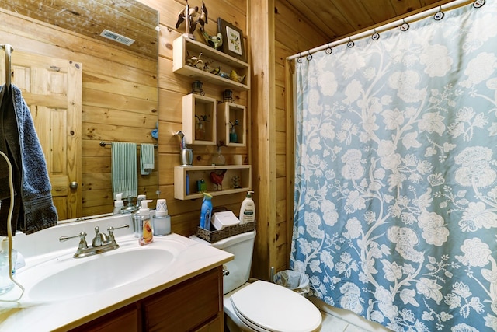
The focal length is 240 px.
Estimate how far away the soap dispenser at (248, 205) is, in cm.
145.0
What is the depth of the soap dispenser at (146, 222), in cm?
107.4
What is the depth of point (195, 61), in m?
1.327
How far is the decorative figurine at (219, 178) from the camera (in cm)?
150.8
